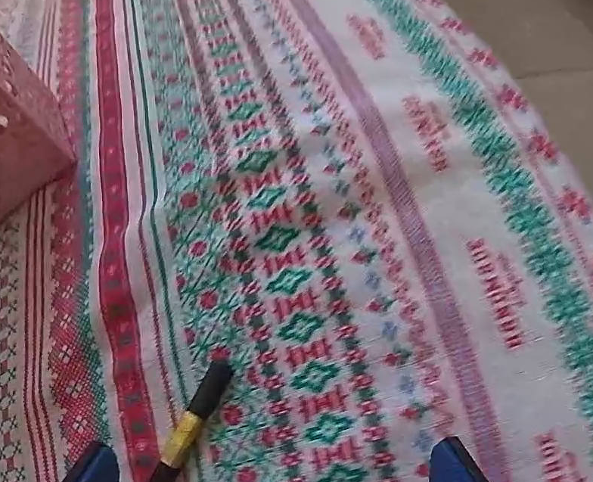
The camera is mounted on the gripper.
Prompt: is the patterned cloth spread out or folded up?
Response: the cloth is spread out over the surface.

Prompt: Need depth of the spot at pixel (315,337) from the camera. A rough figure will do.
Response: 0.16 m

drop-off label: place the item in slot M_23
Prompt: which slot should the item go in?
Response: it should go in slot M_23.

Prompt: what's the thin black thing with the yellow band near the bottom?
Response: it looks like a pen or marker.

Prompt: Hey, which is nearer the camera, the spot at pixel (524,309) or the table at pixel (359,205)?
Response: The spot at pixel (524,309)

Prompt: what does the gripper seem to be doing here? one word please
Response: grasping

